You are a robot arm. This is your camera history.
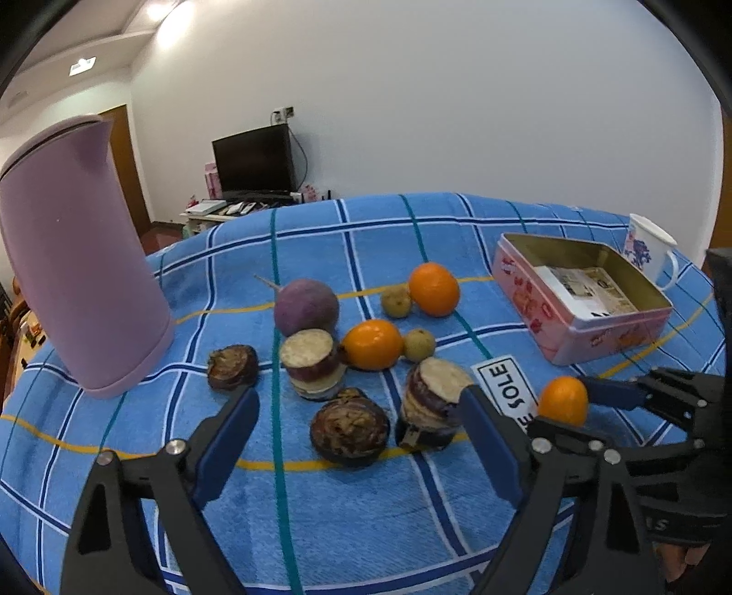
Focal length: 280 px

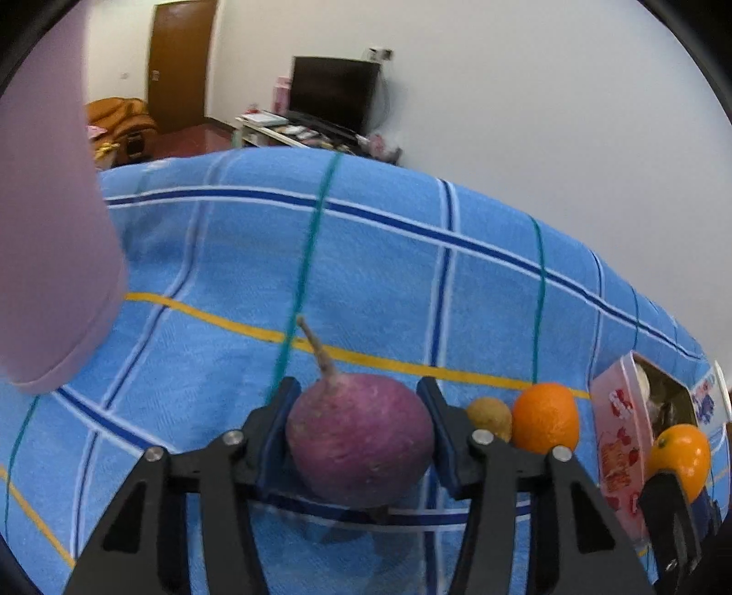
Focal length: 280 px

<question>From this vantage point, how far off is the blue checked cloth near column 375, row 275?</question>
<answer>6.1 inches</answer>
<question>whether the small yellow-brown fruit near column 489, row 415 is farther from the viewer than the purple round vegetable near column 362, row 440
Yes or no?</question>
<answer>Yes</answer>
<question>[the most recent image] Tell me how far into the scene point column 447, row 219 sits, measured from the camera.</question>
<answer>6.5 inches</answer>
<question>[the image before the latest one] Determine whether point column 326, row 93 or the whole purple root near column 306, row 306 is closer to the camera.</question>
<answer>The whole purple root near column 306, row 306</answer>
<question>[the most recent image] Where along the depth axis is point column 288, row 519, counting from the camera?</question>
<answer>3.4 inches</answer>
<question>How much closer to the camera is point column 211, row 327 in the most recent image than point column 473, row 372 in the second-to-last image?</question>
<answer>2.1 inches</answer>
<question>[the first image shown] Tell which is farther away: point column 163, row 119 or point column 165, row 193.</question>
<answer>Point column 165, row 193</answer>
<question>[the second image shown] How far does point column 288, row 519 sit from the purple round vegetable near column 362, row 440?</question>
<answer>2.2 inches</answer>
